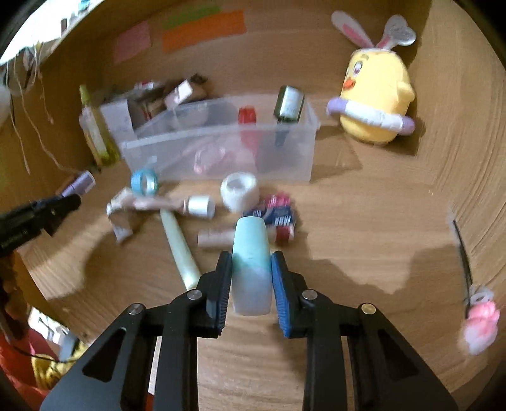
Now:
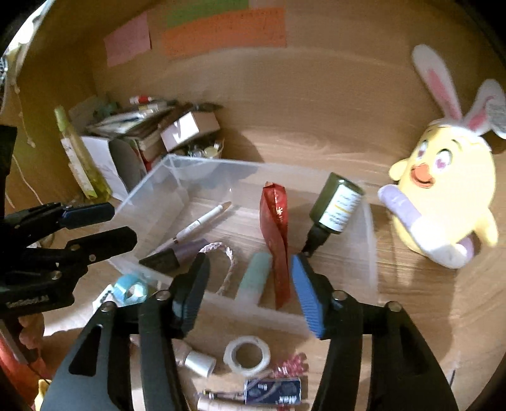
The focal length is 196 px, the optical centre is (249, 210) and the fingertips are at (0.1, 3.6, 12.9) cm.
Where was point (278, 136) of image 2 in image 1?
[249, 93]
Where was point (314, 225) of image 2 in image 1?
[278, 122]
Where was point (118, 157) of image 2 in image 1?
[132, 114]
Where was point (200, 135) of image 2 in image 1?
[193, 97]
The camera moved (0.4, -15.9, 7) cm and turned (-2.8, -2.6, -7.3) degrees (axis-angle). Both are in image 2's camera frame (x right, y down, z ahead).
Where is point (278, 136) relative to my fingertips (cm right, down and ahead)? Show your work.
In image 1: (249, 93)
Lens distortion: too large to triangulate
Depth by eye ≈ 30.3 cm
Right of the camera ≈ 4.7 cm
Down from the camera ≈ -12.0 cm
From the fingertips = (right, down, depth) − fingertips = (4.7, -12.0, 30.3) − (0.1, 3.6, 12.9) = (4.6, -15.6, 17.4) cm
Between the fingers? no
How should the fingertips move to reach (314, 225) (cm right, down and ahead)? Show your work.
In image 1: (278, 122)
Lens distortion: too large to triangulate
Depth by eye ≈ 19.8 cm
Right of the camera ≈ 6.9 cm
Down from the camera ≈ 1.6 cm
From the fingertips = (right, down, depth) − fingertips = (6.9, 1.6, 19.8) − (0.1, 3.6, 12.9) = (6.8, -2.0, 6.9) cm
Between the fingers? no
